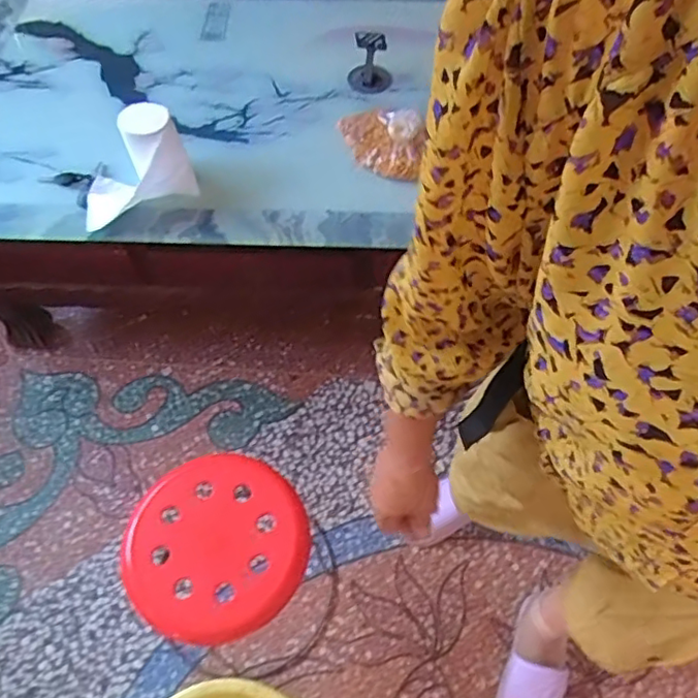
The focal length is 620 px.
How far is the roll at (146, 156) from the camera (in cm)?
106.6
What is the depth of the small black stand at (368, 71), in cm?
124.7
